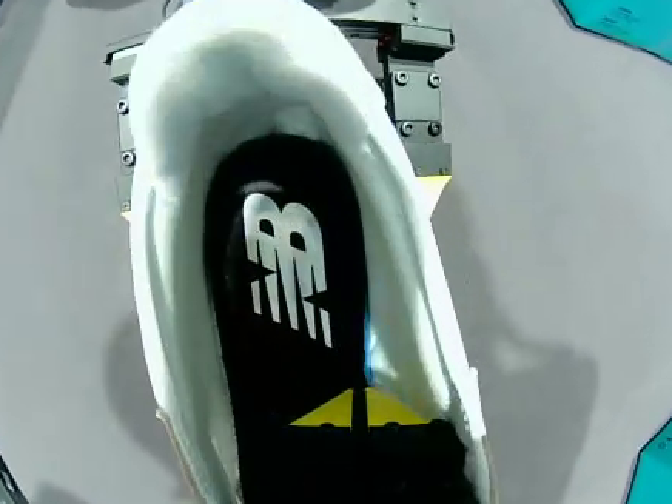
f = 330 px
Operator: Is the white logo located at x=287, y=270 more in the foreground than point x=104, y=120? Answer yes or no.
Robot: Yes
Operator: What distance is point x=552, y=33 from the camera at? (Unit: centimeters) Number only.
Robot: 17.4
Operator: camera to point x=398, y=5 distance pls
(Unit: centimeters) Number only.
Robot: 9.3
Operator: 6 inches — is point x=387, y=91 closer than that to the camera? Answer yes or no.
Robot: Yes
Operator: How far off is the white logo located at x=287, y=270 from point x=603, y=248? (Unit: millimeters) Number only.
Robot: 206
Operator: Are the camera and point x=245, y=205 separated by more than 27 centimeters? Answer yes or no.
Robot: No
